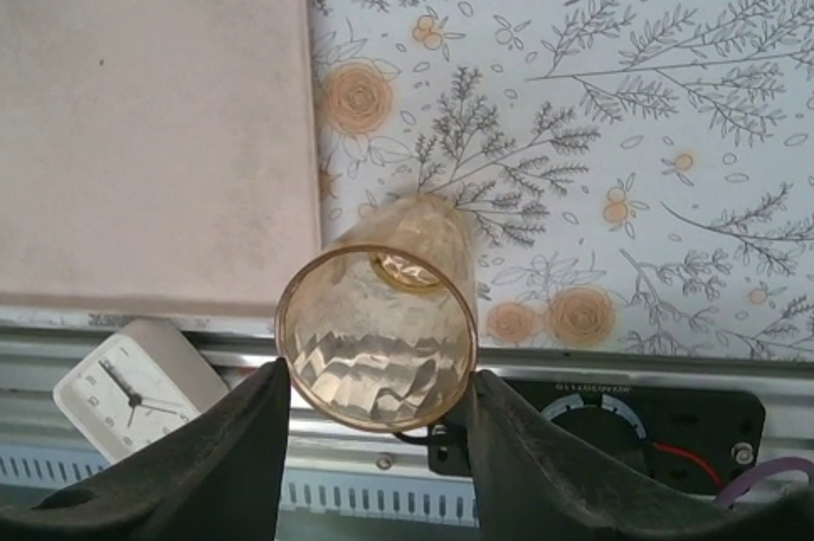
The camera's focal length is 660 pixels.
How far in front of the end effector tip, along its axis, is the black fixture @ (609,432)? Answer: about 3.9 in
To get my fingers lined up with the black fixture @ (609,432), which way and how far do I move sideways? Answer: right: 5.0 in
